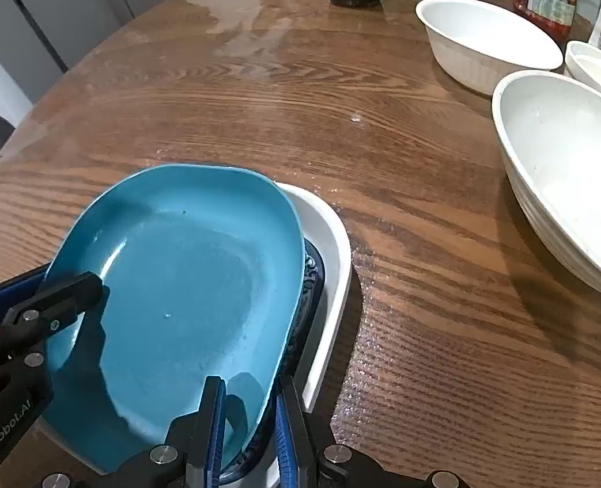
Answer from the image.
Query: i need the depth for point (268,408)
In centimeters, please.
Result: 10.6 cm
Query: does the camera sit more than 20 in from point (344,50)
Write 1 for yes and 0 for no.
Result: 0
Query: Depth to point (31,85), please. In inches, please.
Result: 47.6 in
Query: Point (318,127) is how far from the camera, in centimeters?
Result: 22.2 cm
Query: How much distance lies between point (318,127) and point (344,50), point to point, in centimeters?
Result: 11.1 cm
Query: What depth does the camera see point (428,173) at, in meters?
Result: 0.194 m
